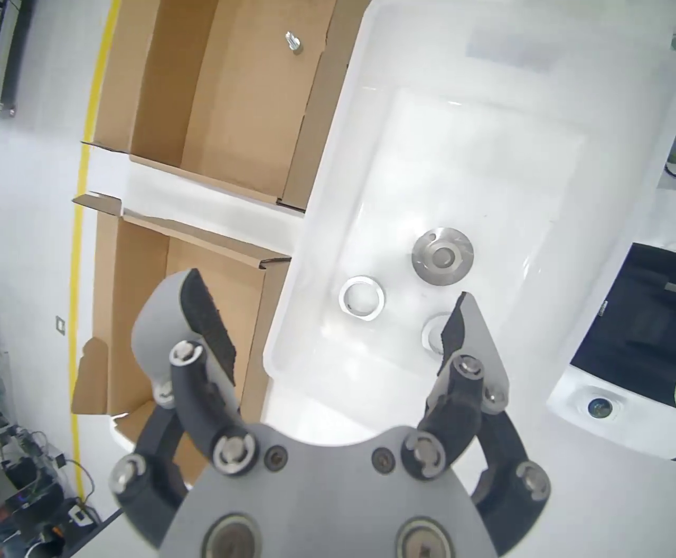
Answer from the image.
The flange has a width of six centimetres.
